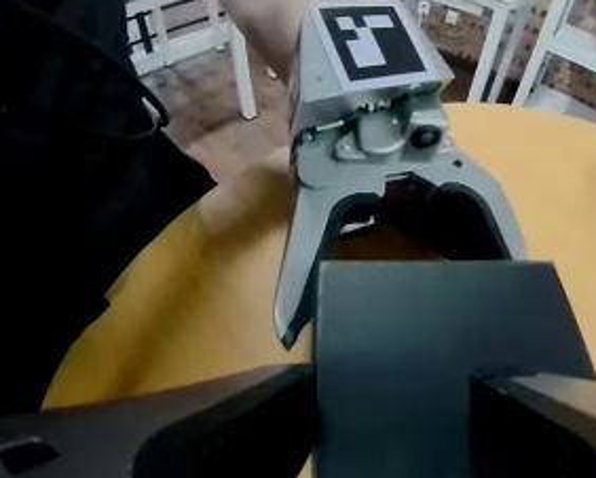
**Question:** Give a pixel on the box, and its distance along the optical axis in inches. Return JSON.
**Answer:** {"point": [400, 394], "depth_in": 3.9}

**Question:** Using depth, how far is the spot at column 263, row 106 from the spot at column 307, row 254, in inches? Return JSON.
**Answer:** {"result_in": 71.9}

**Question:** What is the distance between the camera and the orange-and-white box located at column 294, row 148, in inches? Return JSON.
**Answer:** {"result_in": null}

